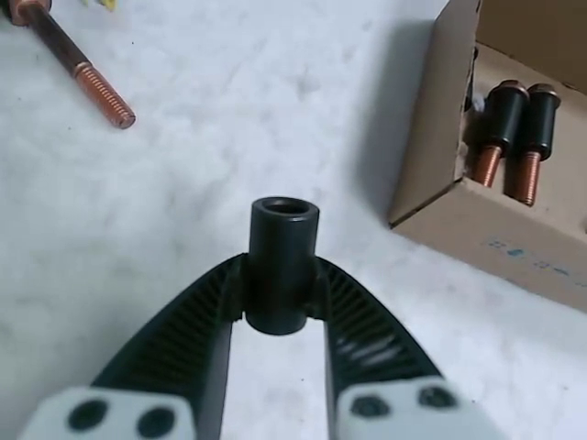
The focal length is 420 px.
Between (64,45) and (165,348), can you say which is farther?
(64,45)

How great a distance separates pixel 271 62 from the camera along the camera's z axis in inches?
8.36

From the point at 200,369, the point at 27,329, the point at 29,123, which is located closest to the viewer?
the point at 200,369

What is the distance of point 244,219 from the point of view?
0.573ft

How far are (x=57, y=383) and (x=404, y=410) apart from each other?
117 millimetres

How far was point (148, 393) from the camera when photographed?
0.079 m

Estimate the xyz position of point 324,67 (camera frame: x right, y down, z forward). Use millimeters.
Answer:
(18, -76, 218)

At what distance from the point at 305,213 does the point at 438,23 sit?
0.599ft

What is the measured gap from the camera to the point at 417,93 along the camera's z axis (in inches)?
8.85

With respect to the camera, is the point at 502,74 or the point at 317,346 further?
the point at 502,74

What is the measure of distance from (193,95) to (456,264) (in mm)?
143

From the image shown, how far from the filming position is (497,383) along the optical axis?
6.65 inches

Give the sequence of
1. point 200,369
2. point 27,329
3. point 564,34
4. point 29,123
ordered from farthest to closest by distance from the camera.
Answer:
point 564,34
point 29,123
point 27,329
point 200,369

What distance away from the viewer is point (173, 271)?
16.0 centimetres

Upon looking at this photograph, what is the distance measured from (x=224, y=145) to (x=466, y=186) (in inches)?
4.02

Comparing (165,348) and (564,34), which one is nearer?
(165,348)

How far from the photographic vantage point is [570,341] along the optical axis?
0.185 metres

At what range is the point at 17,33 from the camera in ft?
0.619

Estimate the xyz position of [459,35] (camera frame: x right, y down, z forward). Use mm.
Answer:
(81, -85, 200)

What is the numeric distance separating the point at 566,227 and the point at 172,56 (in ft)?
0.598

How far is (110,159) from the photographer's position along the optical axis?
17.3 cm

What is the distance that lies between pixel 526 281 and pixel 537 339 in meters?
0.025

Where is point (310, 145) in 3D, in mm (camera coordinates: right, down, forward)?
(10, -32, 197)
